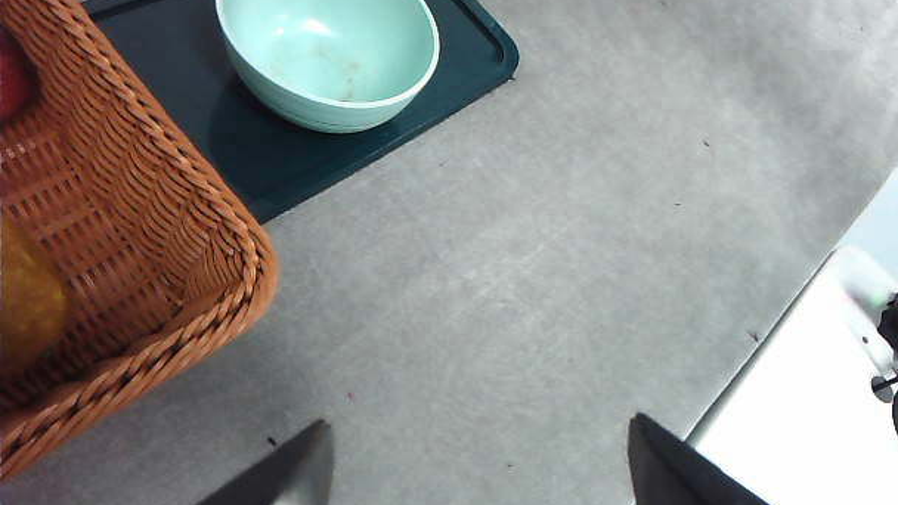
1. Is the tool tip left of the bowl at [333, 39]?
Nope.
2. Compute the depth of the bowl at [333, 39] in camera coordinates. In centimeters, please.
43.2 cm.
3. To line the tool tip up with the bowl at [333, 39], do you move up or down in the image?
Up.
